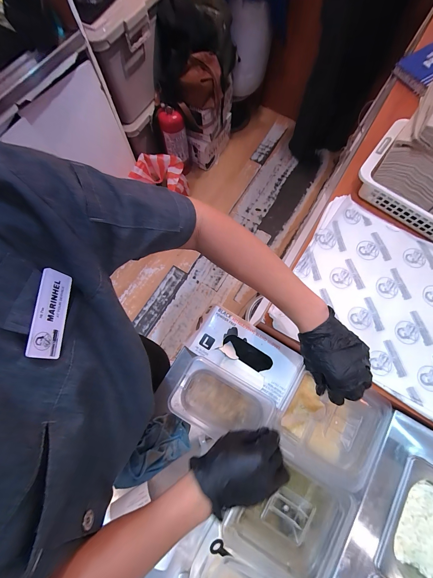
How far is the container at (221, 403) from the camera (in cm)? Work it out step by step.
Endpoints: (184, 373), (271, 426)
Real size ≈ 19.1 cm
Size in pixels = √((271 - 184)² + (426 - 373)²) = 102 px
Focal length ≈ 240 px
Distance = focal length · real size / size in pixels = 240 · 19.1 / 102 = 44.9 cm
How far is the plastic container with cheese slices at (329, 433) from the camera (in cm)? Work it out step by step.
Endpoints: (371, 389), (333, 486)
Real size ≈ 19.0 cm
Size in pixels = √((371 - 333)² + (486 - 389)²) = 104 px
Distance = focal length · real size / size in pixels = 240 · 19.0 / 104 = 43.8 cm
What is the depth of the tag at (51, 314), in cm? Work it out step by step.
Endpoints: (58, 271), (41, 359)
Real size ≈ 7.7 cm
Size in pixels = √((58 - 41)² + (359 - 271)²) = 90 px
Distance = focal length · real size / size in pixels = 240 · 7.7 / 90 = 20.5 cm
